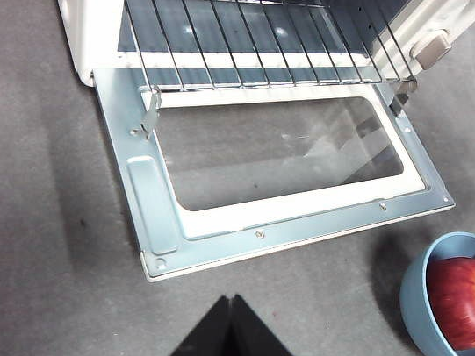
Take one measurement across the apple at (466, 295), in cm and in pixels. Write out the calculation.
True size ≈ 6.9 cm
Edge pixels: (462, 257), (473, 347)
Size in pixels = √((473 − 462)² + (347 − 257)²) = 91 px
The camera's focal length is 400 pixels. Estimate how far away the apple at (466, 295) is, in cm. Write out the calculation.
Distance = focal length × true size ÷ size in pixels = 400 × 6.9 ÷ 91 = 30.3 cm
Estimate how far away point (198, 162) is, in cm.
34.4
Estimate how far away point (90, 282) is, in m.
0.273
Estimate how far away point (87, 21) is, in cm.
25.3
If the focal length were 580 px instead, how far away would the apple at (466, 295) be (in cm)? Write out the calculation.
Distance = focal length × true size ÷ size in pixels = 580 × 6.9 ÷ 91 = 44.0 cm
